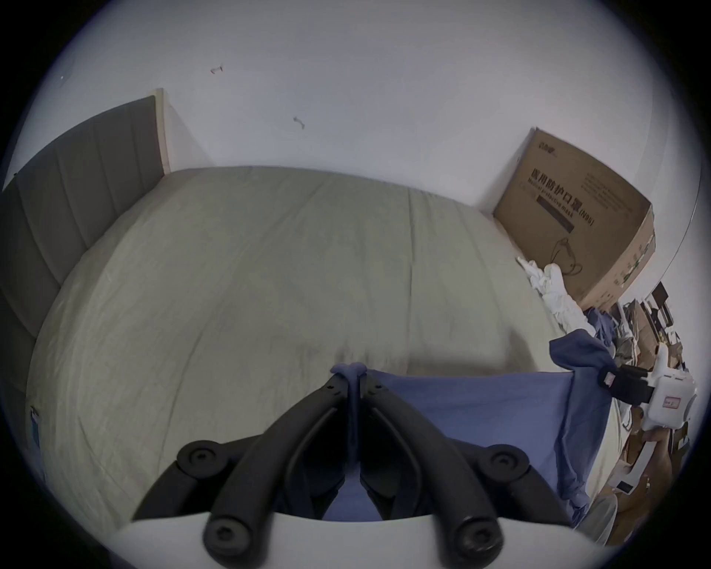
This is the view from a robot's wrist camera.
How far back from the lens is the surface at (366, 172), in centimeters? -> ~73 centimeters
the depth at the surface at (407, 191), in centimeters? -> ~71 centimeters
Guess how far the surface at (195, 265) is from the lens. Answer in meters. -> ~0.30 meters
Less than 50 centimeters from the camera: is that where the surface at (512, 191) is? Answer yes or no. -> No
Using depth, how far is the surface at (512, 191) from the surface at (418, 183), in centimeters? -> ~46 centimeters
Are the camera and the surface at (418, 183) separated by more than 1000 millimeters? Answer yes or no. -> No
